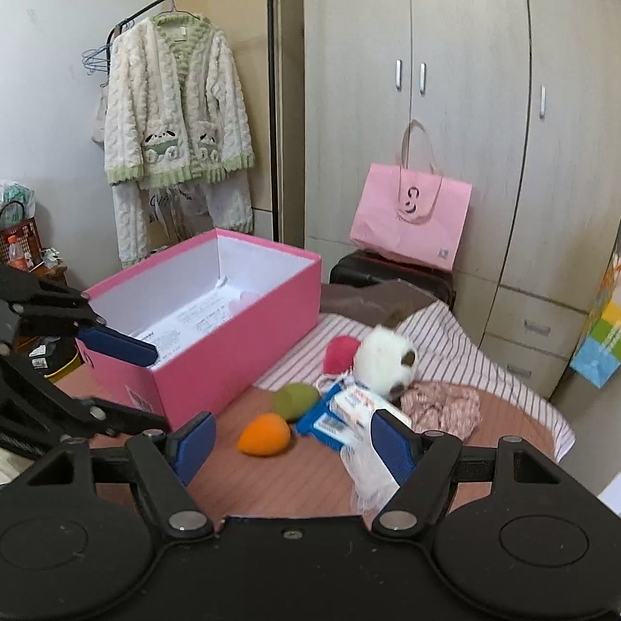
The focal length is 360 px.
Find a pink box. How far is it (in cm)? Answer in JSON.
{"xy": [221, 303], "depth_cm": 57.0}
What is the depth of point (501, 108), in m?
0.694
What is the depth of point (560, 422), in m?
0.377
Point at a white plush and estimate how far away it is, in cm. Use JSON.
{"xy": [381, 369], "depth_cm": 36.7}
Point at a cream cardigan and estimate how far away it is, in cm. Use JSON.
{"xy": [176, 117], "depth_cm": 96.7}
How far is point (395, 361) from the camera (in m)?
0.365
